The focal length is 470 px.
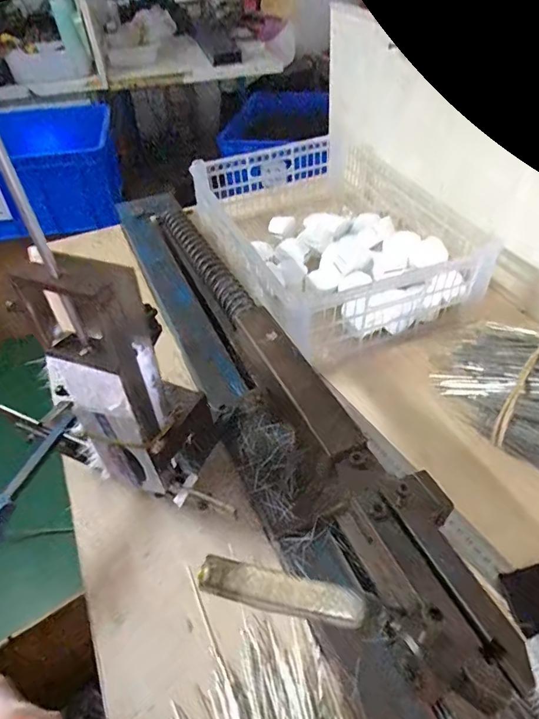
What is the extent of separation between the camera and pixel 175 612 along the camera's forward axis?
38.2cm

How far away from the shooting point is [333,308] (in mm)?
508

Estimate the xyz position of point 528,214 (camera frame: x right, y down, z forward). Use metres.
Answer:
(0.301, -0.169, 0.548)

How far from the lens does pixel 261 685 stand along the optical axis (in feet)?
1.12

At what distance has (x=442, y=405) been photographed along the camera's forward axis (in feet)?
1.72

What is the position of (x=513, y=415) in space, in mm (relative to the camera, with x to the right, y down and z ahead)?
(236, 54, 453)

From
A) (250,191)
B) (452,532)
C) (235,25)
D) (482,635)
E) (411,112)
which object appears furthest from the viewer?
(235,25)

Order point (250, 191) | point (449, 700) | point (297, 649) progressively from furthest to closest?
point (250, 191), point (297, 649), point (449, 700)

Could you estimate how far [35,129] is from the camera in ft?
2.87

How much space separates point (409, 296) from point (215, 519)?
0.33 m

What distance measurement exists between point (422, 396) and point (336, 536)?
22.4 centimetres

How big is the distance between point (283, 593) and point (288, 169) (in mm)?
699

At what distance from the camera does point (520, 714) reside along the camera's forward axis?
0.30 metres

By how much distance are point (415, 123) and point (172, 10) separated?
1.08 metres

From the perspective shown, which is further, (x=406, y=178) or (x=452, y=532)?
(x=406, y=178)

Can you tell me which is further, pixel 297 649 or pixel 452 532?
pixel 452 532

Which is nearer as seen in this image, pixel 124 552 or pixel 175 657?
pixel 175 657

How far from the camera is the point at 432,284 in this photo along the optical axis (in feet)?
1.79

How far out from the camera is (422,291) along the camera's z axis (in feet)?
1.79

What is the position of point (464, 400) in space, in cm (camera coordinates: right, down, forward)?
(21.4, 4.6, 51.7)

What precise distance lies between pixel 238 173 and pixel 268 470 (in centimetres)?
51.1

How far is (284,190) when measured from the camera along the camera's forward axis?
2.631ft

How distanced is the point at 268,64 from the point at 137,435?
1473mm
